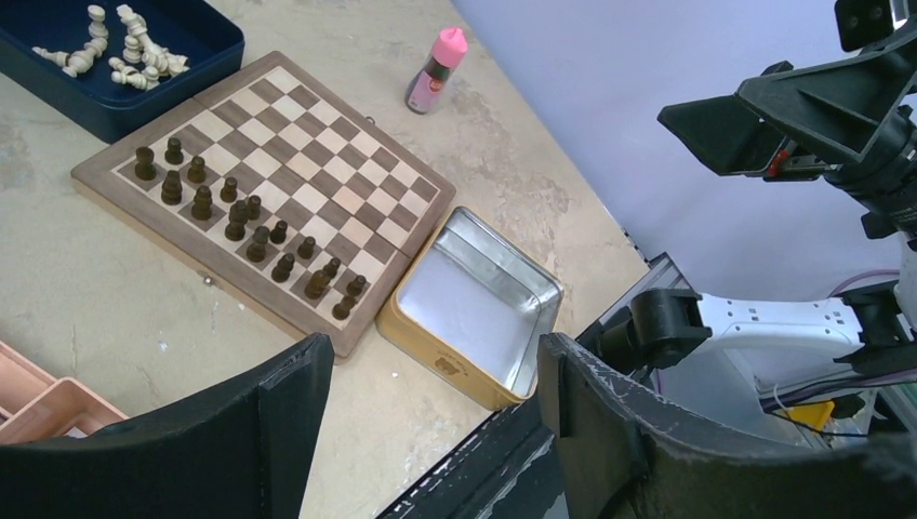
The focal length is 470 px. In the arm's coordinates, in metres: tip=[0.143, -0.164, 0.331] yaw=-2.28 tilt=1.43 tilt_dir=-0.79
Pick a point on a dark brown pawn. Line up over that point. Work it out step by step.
Dark brown pawn: at (173, 181)
Spot straight below the gripper: (266, 480)
Error right in the picture: about -0.139 m
Error up in the picture: about 0.225 m
Picture right, in the arm's axes = (cos(yaw), sin(yaw)) = (cos(-2.28), sin(-2.28)) = (-0.651, -0.759)
Picture up, in the arm's axes = (-sin(yaw), cos(yaw)) = (0.759, -0.651)
Move = error right * picture right + error up * picture up = -0.139 * (-0.651, -0.759) + 0.225 * (0.759, -0.651) = (0.261, -0.041) m
Goal = tip + move = (0.143, -0.164) + (0.261, -0.041) = (0.404, -0.205) m
Length of the move = sqrt(0.261^2 + (-0.041)^2) = 0.264 m
Already lined up (within 0.02 m)? 0.264 >= 0.02, so no
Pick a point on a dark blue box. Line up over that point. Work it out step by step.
Dark blue box: at (103, 105)
Spot straight below the gripper: (266, 480)
Error right in the picture: about -0.211 m
Error up in the picture: about 0.279 m
Picture right, in the arm's axes = (cos(yaw), sin(yaw)) = (cos(-2.28), sin(-2.28)) = (-0.651, -0.759)
Picture up, in the arm's axes = (-sin(yaw), cos(yaw)) = (0.759, -0.651)
Move = error right * picture right + error up * picture up = -0.211 * (-0.651, -0.759) + 0.279 * (0.759, -0.651) = (0.349, -0.021) m
Goal = tip + move = (0.143, -0.164) + (0.349, -0.021) = (0.492, -0.185) m
Length of the move = sqrt(0.349^2 + (-0.021)^2) = 0.350 m
Already lined up (within 0.02 m)? 0.350 >= 0.02, so no
